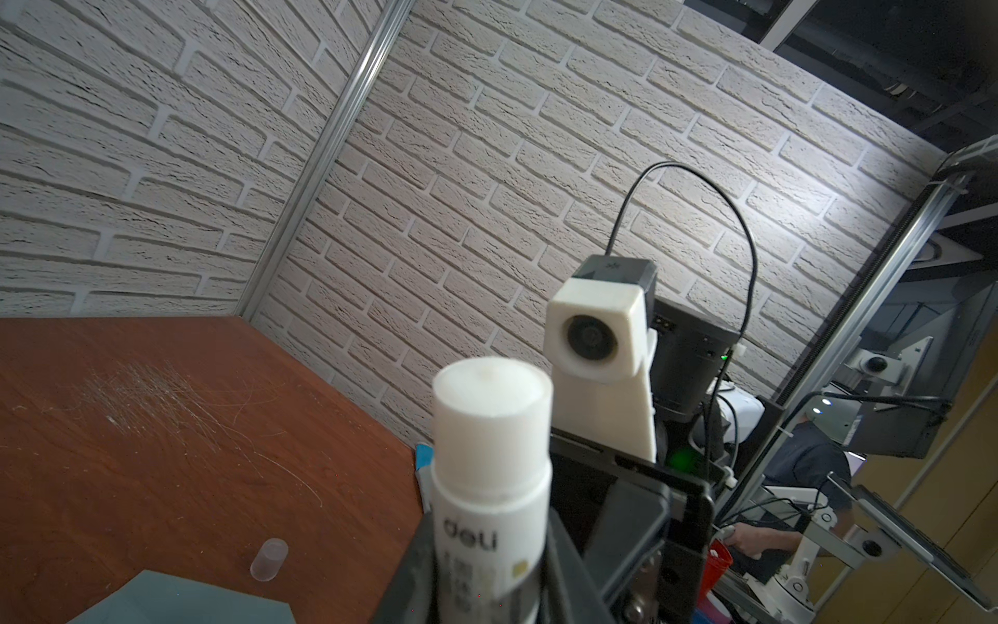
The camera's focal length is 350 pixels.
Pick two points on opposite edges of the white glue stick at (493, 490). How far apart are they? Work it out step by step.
Actual size ≈ 2.3 cm
Endpoints: (433, 490), (549, 491)
Size in pixels = √((549 - 433)² + (491 - 490)²) = 116 px
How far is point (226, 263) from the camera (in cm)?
71.4
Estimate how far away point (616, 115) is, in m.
0.67
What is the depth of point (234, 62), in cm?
54.2
